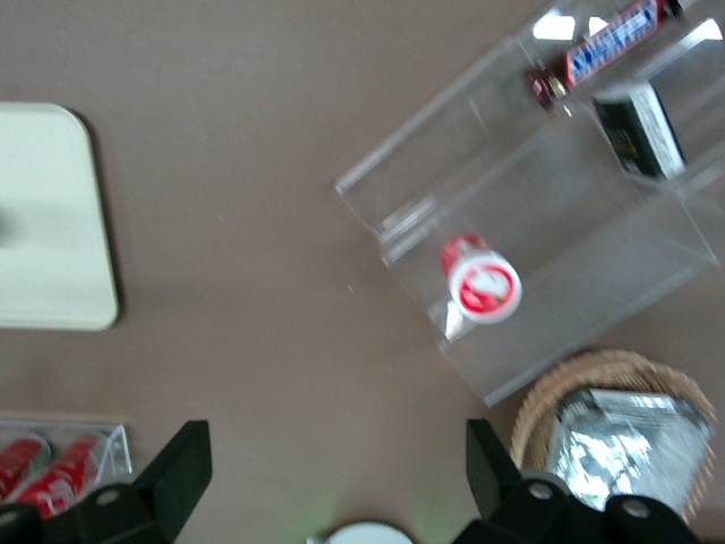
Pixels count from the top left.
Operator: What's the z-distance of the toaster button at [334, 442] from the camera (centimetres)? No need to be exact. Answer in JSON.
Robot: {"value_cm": null}
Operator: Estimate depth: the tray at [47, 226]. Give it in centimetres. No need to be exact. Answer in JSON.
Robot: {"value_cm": 52}
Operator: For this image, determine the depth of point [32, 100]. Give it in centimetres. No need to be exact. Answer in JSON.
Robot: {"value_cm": 47}
